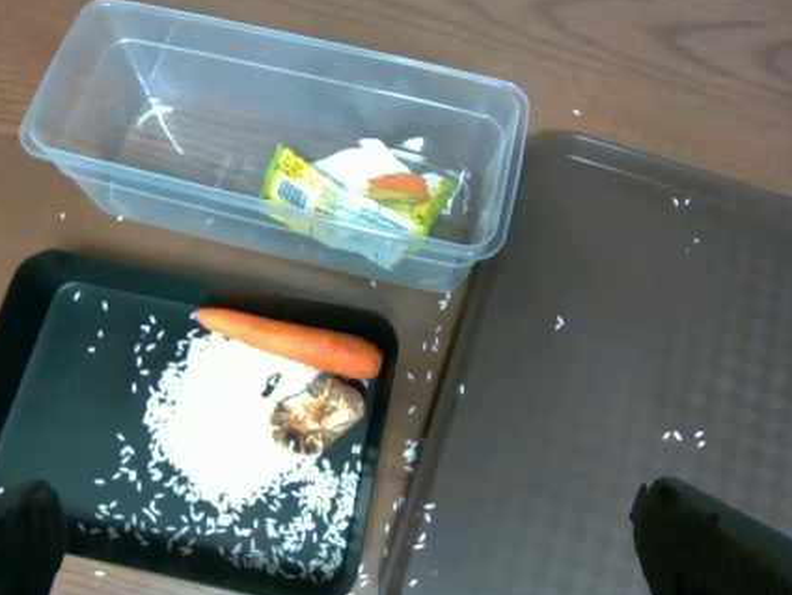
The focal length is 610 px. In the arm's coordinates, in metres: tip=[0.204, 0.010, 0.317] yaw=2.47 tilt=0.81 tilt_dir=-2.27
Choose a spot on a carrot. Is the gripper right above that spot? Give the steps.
Carrot: at (334, 351)
Spot straight below the gripper: (336, 517)
Error right in the picture ≈ -0.003 m
Error up in the picture ≈ 0.106 m
Picture right, in the arm's axes = (cos(yaw), sin(yaw)) = (cos(2.47), sin(2.47)) = (-0.783, 0.622)
Picture up, in the arm's axes = (-sin(yaw), cos(yaw)) = (-0.622, -0.783)
Move = error right × picture right + error up × picture up = -0.003 × (-0.783, 0.622) + 0.106 × (-0.622, -0.783) = (-0.064, -0.085) m
Goal = tip + move = (0.204, 0.010) + (-0.064, -0.085) = (0.140, -0.075) m
Distance to move = √((-0.064)² + (-0.085)²) = 0.106 m
Lined up (within 0.02 m)? 0.106 ≥ 0.02, so no
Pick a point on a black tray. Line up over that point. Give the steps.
Black tray: at (47, 407)
Spot straight below the gripper: (336, 517)
Error right in the picture ≈ -0.203 m
Error up in the picture ≈ 0.070 m
Picture right, in the arm's axes = (cos(yaw), sin(yaw)) = (cos(2.47), sin(2.47)) = (-0.783, 0.622)
Picture up, in the arm's axes = (-sin(yaw), cos(yaw)) = (-0.622, -0.783)
Move = error right × picture right + error up × picture up = -0.203 × (-0.783, 0.622) + 0.070 × (-0.622, -0.783) = (0.115, -0.181) m
Goal = tip + move = (0.204, 0.010) + (0.115, -0.181) = (0.319, -0.171) m
Distance to move = √(0.115² + (-0.181)²) = 0.214 m
Lined up before moving (within 0.02 m)? 0.214 ≥ 0.02, so no
